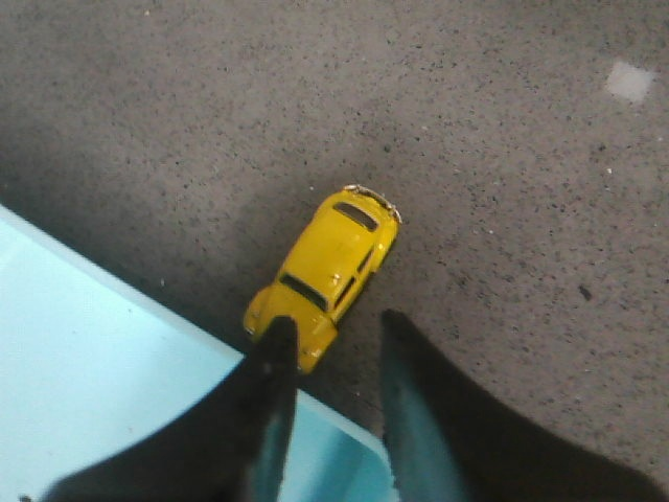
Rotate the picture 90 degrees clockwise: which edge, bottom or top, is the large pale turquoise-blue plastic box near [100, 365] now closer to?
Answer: top
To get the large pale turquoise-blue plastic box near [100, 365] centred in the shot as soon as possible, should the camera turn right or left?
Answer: left
